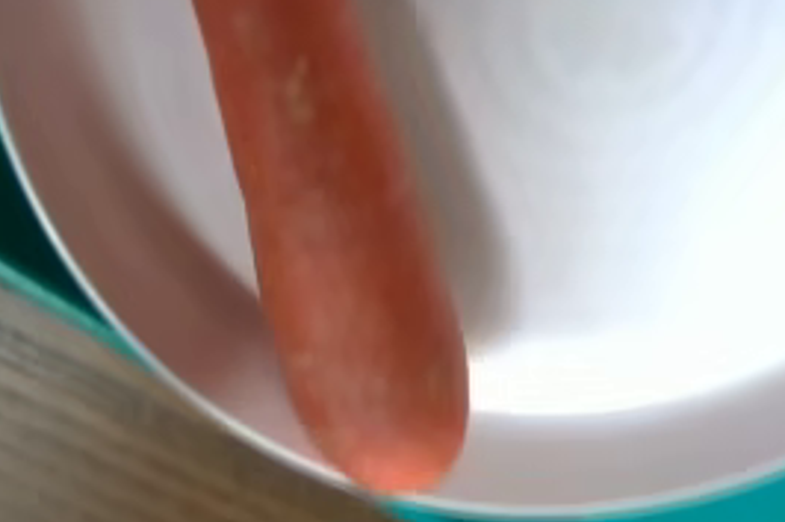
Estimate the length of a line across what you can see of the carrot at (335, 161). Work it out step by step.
Real span: about 2.4 cm
Edges: (242, 191), (400, 142)
Apparent span = sqrt((400 - 242)^2 + (191 - 142)^2) = 165 px
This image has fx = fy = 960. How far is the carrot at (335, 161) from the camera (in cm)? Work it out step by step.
Distance = focal length * real span / apparent span = 960 * 2.4 / 165 = 14.0 cm
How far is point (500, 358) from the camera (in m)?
0.188
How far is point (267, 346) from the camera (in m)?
0.173
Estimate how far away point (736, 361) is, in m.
0.193
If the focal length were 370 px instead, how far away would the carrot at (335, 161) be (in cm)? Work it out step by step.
Distance = focal length * real span / apparent span = 370 * 2.4 / 165 = 5.4 cm
